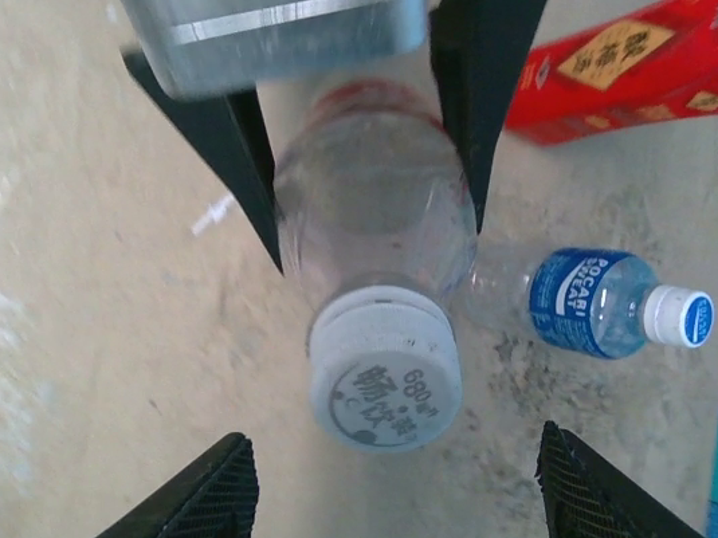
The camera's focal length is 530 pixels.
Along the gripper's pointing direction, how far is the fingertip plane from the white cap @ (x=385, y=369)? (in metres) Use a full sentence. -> Counting only the direction the gripper points, the white cap @ (x=385, y=369) is ahead of the jaw tips by 0.008 m.
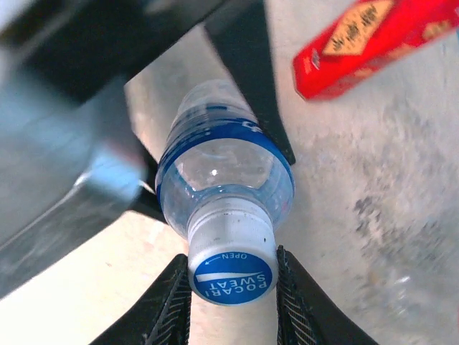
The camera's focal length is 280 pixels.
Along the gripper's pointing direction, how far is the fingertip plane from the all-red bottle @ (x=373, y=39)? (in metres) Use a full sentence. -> Counting only the direction the gripper points, the all-red bottle @ (x=373, y=39) is ahead of the jaw tips by 0.190 m.
